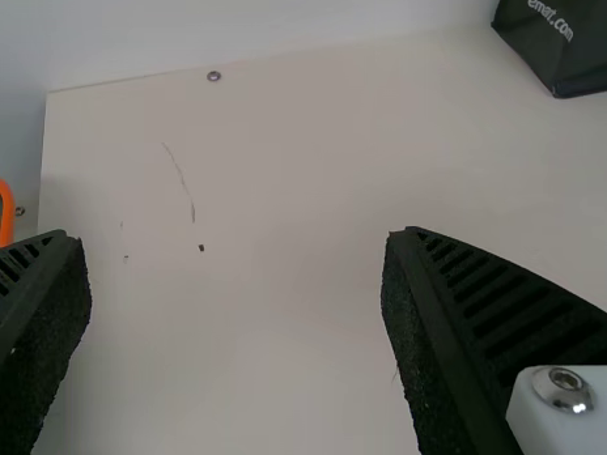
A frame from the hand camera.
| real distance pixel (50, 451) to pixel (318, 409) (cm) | 16.6 |
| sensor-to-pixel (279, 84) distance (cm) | 50.5 |
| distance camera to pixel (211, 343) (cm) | 35.0 |
